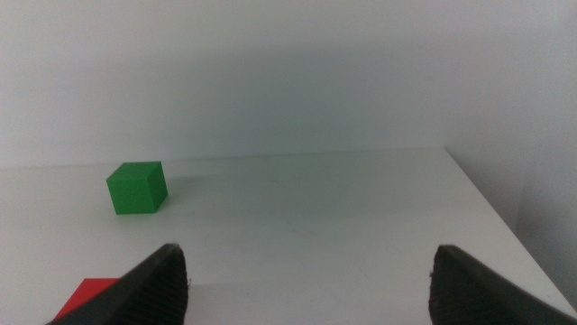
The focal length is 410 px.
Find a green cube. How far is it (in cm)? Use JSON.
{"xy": [136, 188], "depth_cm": 50.8}
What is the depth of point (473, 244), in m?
0.42
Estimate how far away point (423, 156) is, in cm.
63.3
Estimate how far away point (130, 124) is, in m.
0.66
